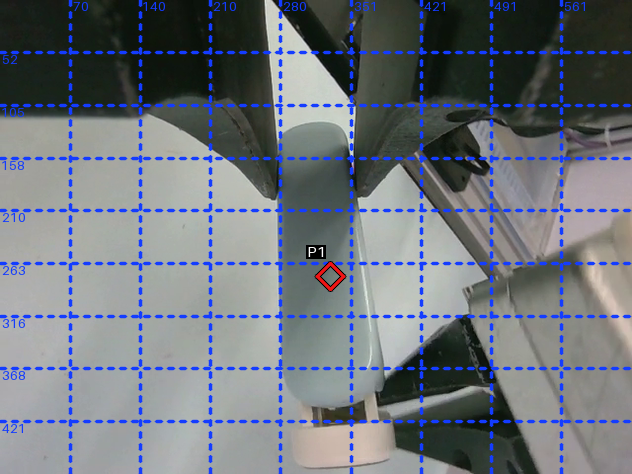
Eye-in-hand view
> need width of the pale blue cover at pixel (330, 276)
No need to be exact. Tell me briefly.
About 28 mm.
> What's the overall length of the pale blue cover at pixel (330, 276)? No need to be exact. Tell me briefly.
Somewhere around 97 mm.
